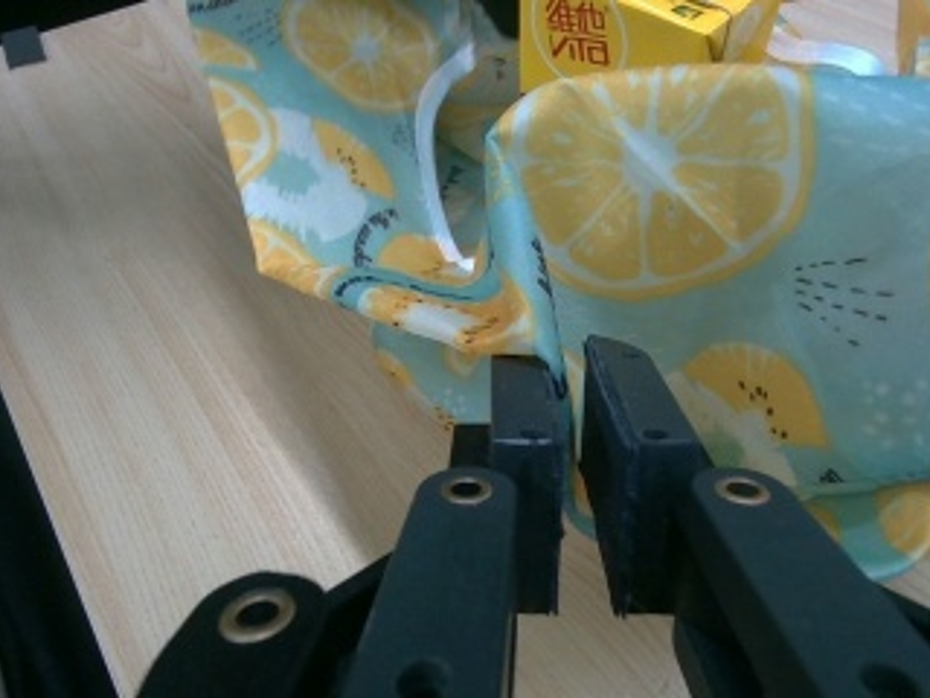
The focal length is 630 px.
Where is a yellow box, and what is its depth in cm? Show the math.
Pixel: (582, 36)
Opposite edges: (521, 46), (762, 46)
Size in pixels = 762 − 521 = 241 px
True size ≈ 7.0 cm
Distance from the camera = focal length × true size / size in pixels = 630 × 7.0 / 241 = 18.3 cm
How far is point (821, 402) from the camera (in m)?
0.137
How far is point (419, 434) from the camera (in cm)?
20.8
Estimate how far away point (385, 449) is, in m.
0.205
